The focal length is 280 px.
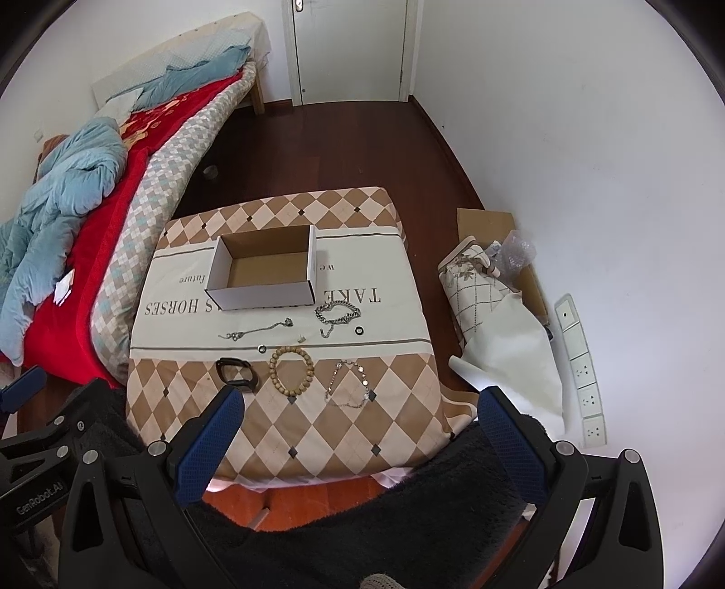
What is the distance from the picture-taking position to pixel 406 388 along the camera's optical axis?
40.6 cm

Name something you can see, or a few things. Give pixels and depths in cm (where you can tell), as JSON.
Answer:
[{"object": "bead bracelet", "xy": [291, 372]}, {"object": "box", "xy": [268, 267], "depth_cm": 50.3}]

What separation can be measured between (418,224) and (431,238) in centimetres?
9.1

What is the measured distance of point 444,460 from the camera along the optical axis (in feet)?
1.043

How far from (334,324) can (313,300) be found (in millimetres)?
53

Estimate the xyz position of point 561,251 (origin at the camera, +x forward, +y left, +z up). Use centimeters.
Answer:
(65.9, -59.4, 16.7)

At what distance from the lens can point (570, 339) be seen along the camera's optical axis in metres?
0.638

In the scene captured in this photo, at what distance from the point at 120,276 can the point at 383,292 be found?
625mm

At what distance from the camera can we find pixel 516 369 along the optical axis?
657 mm

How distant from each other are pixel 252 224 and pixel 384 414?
46.3 cm

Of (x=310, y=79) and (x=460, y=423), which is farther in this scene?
(x=310, y=79)

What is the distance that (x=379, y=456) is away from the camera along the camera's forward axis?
36.0cm

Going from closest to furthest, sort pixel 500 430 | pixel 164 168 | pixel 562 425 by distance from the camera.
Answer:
pixel 500 430 → pixel 562 425 → pixel 164 168

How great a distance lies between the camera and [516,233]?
2.606ft

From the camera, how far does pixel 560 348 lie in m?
0.684

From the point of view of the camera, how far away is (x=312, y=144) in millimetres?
1463

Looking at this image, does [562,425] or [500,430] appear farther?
[562,425]

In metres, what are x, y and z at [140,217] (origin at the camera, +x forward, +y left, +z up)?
(0.574, 0.621, 0.256)
